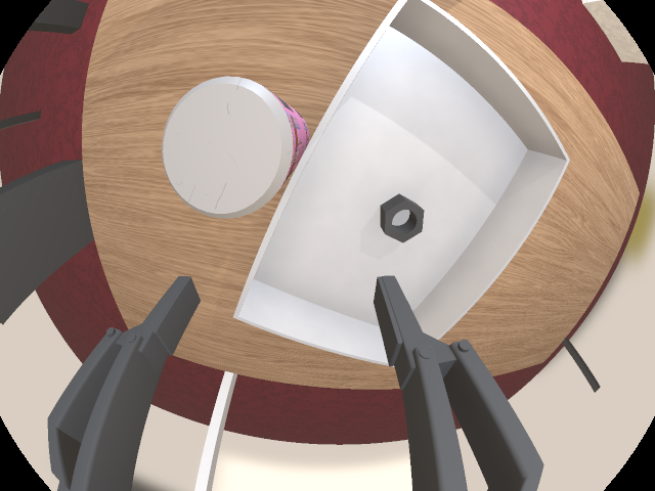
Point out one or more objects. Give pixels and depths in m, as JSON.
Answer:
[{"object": "bin", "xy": [419, 148], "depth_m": 0.193}, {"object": "can", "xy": [231, 146], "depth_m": 0.083}, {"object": "nut", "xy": [408, 225], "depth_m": 0.220}]

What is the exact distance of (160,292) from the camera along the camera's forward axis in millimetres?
276

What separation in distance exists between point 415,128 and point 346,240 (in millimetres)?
132

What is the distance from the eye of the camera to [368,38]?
0.475 feet

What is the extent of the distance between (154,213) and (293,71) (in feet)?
0.721

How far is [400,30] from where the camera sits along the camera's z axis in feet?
0.438

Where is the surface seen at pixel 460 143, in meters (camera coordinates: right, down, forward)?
(0.133, -0.102, 0.188)

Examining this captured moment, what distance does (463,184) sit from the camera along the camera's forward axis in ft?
0.683

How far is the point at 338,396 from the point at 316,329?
2.208 m

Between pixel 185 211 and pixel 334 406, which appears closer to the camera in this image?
pixel 185 211

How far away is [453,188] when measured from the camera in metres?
0.211

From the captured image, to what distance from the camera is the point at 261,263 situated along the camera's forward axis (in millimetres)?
249

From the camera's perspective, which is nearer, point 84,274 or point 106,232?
point 106,232

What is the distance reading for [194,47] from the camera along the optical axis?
0.453ft

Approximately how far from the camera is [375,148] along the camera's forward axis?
19.4cm

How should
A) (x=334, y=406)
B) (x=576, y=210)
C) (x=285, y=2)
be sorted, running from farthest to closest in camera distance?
(x=334, y=406) > (x=576, y=210) > (x=285, y=2)

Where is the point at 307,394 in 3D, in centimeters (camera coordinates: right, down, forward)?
(-19.4, 145.1, 191.2)

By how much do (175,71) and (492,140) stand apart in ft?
1.107
